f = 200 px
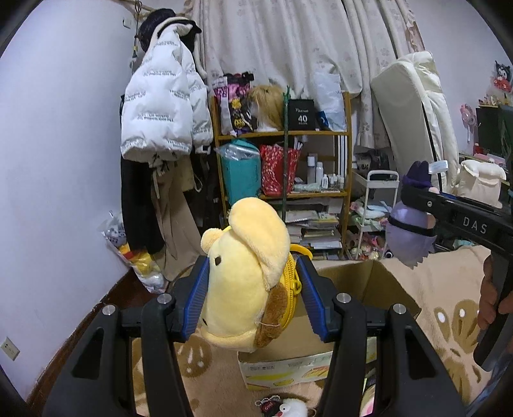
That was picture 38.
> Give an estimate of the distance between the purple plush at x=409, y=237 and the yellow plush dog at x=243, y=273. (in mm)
~160 millimeters
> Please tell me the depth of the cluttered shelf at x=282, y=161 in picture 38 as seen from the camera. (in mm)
~943 millimeters
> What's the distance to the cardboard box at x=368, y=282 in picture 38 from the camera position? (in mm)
~310 millimeters
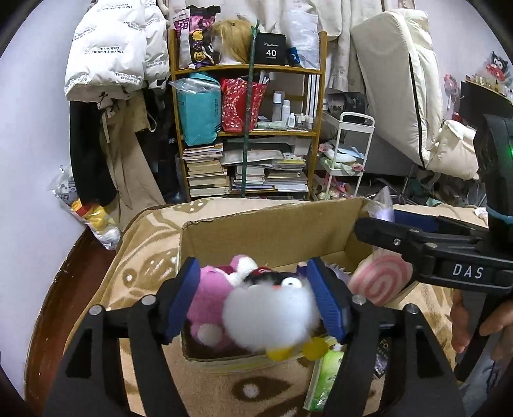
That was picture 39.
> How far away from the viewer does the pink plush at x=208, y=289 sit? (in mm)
~119 millimeters
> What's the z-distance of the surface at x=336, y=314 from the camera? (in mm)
~69 millimeters
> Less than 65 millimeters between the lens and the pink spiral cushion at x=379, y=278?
nope
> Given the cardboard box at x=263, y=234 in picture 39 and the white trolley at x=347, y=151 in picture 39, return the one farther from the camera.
the white trolley
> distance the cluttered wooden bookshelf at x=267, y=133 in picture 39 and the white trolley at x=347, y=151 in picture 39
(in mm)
~415 millimeters
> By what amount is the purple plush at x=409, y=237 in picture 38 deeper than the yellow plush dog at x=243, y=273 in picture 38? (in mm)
~44 millimeters
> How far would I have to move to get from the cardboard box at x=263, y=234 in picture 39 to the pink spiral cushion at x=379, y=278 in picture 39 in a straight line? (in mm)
~143 millimeters
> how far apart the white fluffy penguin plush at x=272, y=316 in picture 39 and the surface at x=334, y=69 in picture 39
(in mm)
~1246 millimeters
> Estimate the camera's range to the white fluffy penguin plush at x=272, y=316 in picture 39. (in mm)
~94 millimeters
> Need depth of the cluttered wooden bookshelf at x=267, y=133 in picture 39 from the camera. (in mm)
~890 millimeters
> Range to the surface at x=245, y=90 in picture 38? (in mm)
~856 millimeters
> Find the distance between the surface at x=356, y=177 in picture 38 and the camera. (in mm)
~935 millimeters
